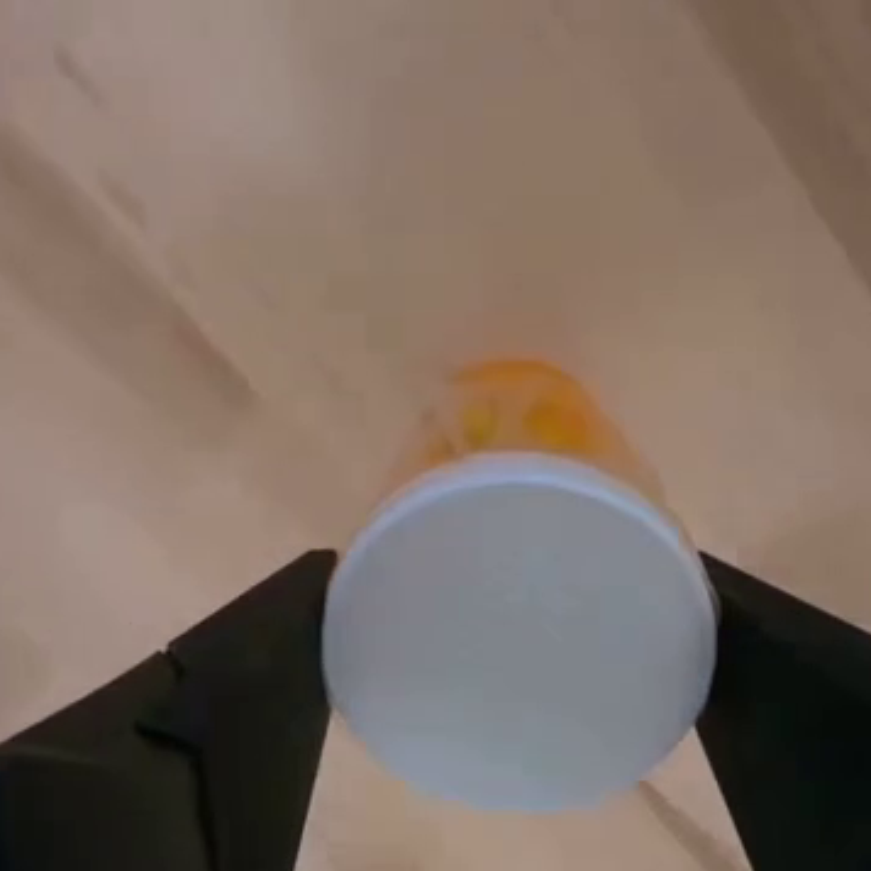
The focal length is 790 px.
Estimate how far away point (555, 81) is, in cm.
14.4
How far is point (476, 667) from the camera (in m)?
0.088
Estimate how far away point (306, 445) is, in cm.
17.7
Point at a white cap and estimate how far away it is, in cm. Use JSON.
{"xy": [523, 606], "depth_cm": 8.6}
